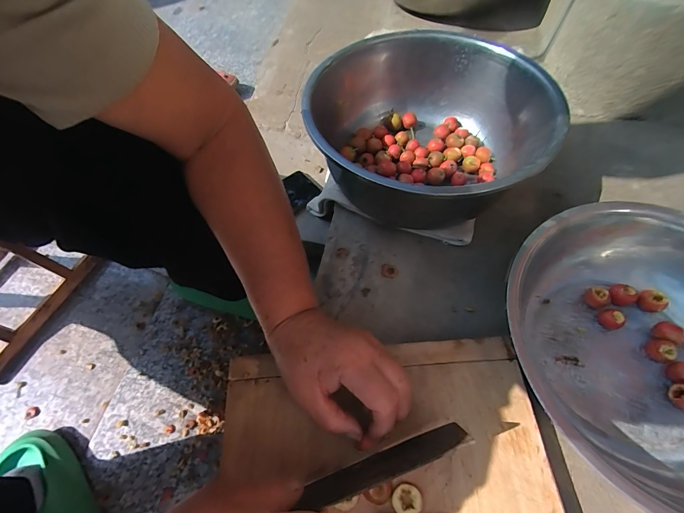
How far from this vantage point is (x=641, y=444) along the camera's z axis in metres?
0.304

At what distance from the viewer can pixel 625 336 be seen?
356mm

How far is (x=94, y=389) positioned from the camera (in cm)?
52.9

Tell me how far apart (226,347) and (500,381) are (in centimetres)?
42.6

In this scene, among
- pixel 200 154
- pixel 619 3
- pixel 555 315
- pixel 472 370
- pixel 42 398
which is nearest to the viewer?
pixel 200 154

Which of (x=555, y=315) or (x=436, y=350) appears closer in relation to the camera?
(x=436, y=350)

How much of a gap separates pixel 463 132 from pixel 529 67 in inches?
4.34

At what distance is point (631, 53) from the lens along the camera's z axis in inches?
18.43

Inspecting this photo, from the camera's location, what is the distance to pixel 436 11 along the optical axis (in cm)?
74.4

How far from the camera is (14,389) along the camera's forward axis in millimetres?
529

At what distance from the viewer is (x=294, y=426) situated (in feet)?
0.983

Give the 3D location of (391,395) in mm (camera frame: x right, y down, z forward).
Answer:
(38, 109, 251)

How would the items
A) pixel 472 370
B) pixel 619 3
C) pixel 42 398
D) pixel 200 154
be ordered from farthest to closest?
pixel 42 398 → pixel 619 3 → pixel 472 370 → pixel 200 154

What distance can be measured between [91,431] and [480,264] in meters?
0.626

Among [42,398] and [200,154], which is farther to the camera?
[42,398]

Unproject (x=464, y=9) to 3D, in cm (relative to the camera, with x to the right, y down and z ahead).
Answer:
(28.2, -57.0, 74.3)

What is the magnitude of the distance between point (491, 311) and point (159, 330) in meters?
0.538

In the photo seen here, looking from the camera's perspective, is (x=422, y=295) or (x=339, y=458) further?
(x=422, y=295)

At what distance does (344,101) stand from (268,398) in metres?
0.437

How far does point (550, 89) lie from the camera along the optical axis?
14.91 inches

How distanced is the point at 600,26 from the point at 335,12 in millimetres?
739

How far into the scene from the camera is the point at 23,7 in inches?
5.91

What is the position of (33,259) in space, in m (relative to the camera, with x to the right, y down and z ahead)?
(-0.540, 0.005, 0.564)
